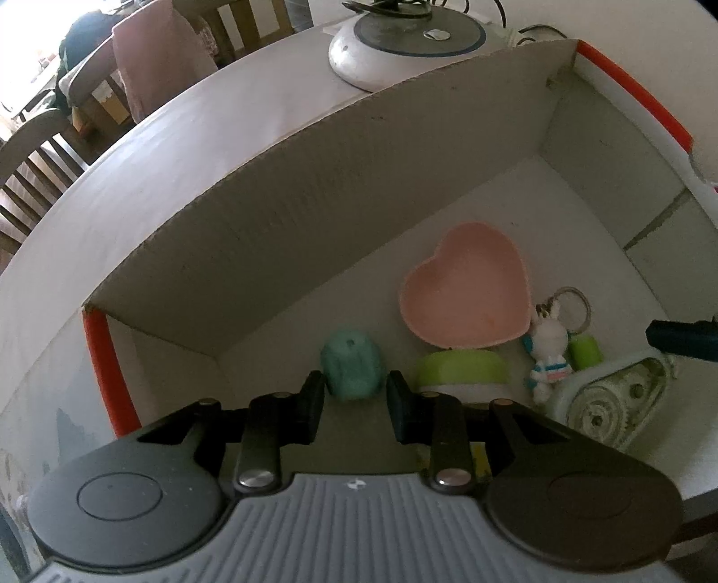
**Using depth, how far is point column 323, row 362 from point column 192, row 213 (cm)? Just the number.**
9.3

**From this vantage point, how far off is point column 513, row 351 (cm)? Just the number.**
16.2

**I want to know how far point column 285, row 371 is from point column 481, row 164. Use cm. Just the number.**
16.1

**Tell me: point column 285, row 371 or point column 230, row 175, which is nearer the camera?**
point column 230, row 175

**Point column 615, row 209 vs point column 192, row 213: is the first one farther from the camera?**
Yes.

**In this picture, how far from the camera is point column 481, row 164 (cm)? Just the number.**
17.4

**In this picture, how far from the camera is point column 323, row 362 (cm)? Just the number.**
15.8

